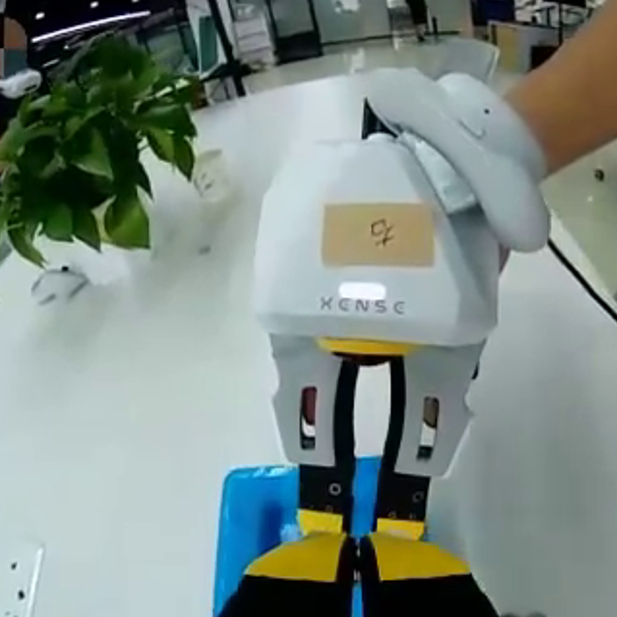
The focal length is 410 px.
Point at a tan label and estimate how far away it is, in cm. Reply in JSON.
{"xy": [360, 233], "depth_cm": 9.1}
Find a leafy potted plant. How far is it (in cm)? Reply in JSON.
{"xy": [72, 182], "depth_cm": 36.1}
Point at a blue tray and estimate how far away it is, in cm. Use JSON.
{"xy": [258, 494], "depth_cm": 25.8}
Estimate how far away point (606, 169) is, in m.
2.05
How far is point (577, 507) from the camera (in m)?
0.24
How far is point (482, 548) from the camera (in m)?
0.24
